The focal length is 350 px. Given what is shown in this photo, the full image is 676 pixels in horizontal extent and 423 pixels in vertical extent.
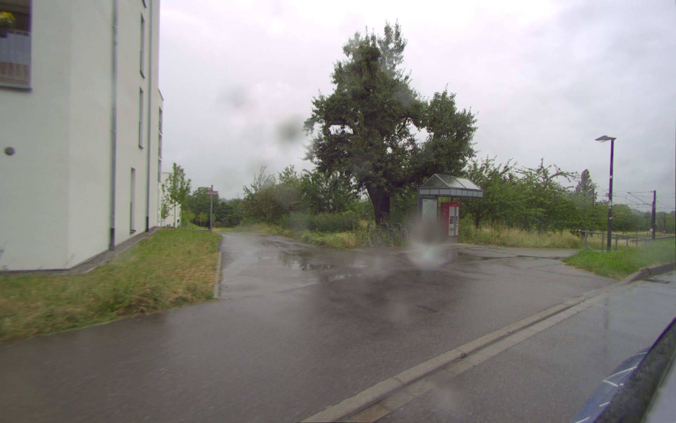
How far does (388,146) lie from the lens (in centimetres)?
1580

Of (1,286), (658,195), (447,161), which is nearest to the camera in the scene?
(1,286)

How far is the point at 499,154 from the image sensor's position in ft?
81.8

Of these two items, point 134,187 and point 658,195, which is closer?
point 134,187

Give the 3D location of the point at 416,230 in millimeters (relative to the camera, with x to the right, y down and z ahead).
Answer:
(3739, 988, 15748)

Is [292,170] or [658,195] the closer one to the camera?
[292,170]

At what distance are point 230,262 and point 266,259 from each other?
0.91 m

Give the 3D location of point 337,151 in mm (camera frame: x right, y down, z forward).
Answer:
(201, -2985, 19377)

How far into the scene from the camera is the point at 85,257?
8.17 metres

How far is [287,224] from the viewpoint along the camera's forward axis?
785 inches

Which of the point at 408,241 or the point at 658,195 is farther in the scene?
the point at 658,195

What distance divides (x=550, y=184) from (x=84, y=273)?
105ft

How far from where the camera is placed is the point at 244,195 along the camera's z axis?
143 feet

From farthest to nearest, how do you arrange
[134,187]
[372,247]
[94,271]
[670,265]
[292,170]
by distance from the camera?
1. [292,170]
2. [134,187]
3. [372,247]
4. [670,265]
5. [94,271]

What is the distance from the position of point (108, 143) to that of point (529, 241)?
19.2 metres

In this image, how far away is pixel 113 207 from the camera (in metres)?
10.2

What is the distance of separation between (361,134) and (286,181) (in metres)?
21.6

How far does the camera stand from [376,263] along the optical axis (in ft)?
29.3

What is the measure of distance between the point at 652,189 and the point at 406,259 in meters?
48.0

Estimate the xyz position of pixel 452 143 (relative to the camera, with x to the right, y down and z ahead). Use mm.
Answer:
(5240, -2714, 15348)

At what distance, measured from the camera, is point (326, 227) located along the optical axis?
16545 mm

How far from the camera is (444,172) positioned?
16.4 metres

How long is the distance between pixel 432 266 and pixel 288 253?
4.22 meters
